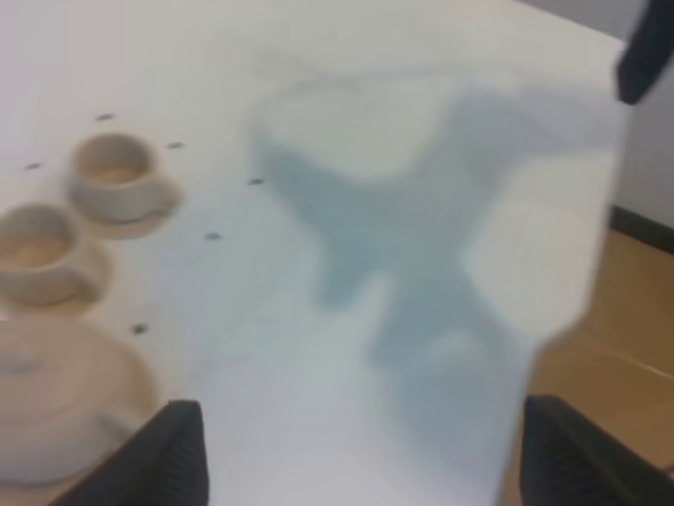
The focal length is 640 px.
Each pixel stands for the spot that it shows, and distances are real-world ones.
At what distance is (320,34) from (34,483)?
1.304 feet

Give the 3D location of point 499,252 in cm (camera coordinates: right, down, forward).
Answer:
(11.1, 0.2, 43.4)

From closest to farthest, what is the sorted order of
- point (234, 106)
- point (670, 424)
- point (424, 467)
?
point (424, 467)
point (234, 106)
point (670, 424)

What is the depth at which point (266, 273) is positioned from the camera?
0.406 meters

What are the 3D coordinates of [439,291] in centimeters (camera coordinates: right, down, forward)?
(6.7, 2.7, 41.2)

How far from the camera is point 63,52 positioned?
0.498m

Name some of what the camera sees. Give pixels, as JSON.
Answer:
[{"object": "brown teapot", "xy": [47, 423]}]

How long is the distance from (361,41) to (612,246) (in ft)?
3.340

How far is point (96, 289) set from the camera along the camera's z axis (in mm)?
385

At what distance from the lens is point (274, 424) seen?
0.353 m

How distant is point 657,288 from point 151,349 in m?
1.221

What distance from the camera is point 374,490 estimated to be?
13.38 inches

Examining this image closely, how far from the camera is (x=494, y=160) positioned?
0.481 meters

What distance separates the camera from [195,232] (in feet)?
1.369

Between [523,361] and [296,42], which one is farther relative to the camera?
[296,42]

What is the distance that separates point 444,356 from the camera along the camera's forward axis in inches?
15.22

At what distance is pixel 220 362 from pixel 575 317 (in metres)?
0.224

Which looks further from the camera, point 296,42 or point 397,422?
point 296,42
